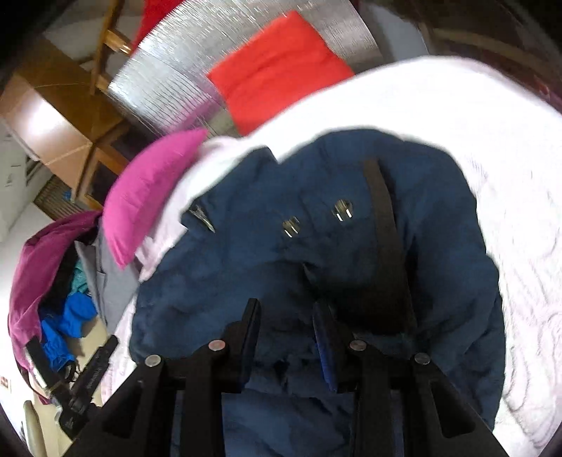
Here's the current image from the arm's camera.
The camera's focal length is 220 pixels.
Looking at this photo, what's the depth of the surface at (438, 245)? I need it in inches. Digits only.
3.6
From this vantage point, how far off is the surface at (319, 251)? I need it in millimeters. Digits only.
137
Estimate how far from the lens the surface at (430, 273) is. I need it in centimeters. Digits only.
9.2
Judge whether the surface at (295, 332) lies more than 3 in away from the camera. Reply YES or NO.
YES
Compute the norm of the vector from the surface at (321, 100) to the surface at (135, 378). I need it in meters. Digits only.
0.522
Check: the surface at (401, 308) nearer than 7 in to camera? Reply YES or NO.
YES
